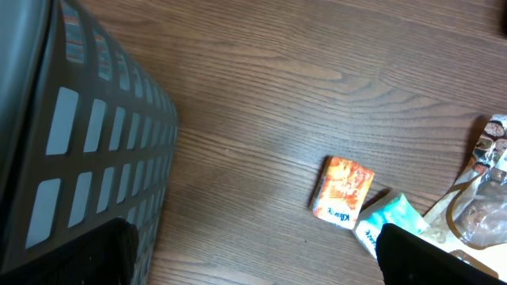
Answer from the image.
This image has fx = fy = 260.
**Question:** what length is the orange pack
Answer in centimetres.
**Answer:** 7.7

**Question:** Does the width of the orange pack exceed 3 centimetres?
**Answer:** Yes.

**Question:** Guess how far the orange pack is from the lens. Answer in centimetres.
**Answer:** 30.6

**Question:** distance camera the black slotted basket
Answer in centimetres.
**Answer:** 11.8

